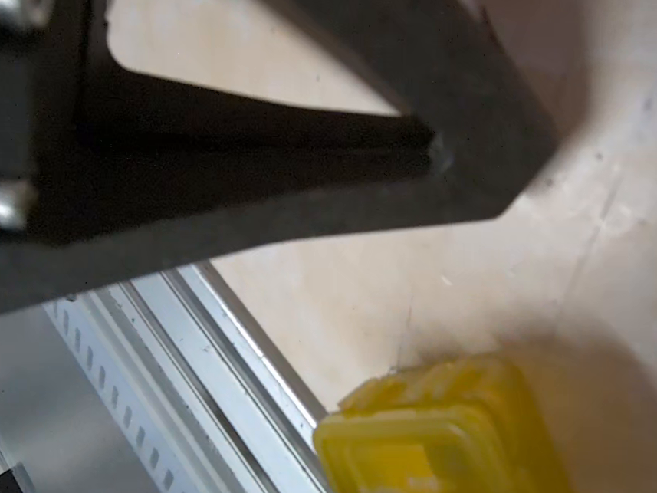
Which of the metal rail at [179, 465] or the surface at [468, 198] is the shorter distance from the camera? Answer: the surface at [468, 198]
